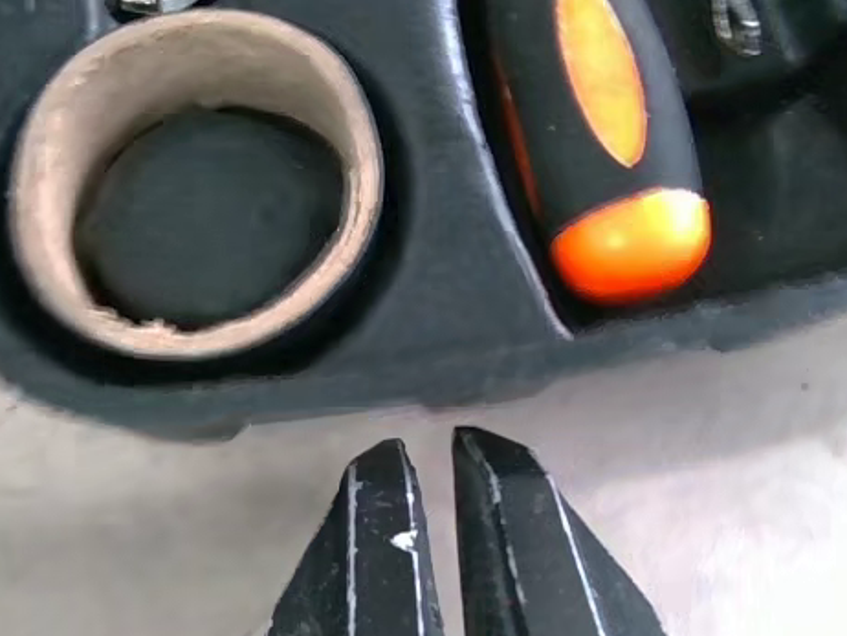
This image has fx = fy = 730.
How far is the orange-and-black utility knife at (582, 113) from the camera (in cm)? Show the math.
True span ≈ 2.4 cm
Edges: (510, 135), (678, 86)
Apparent span = √((678 - 510)² + (135 - 86)²) = 175 px
Distance = focal length · true span / apparent span = 730 · 2.4 / 175 = 10.0 cm
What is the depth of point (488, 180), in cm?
10.2
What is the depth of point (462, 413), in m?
0.109
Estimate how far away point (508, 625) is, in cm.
6.4
